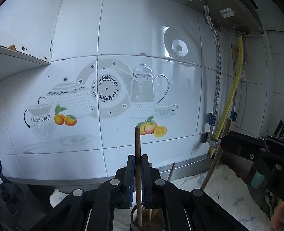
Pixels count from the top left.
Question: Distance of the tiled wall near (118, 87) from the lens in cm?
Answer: around 29.3 centimeters

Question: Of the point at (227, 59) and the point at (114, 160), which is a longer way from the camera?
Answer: the point at (227, 59)

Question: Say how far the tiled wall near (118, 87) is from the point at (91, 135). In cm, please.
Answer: around 14.4 centimeters

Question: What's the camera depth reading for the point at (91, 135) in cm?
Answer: around 29.9 centimeters

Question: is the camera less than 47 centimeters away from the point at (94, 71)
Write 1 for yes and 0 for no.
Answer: 1

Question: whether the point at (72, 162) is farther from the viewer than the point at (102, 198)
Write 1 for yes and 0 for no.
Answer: 1

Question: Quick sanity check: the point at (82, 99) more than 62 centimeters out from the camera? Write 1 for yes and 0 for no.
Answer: 0

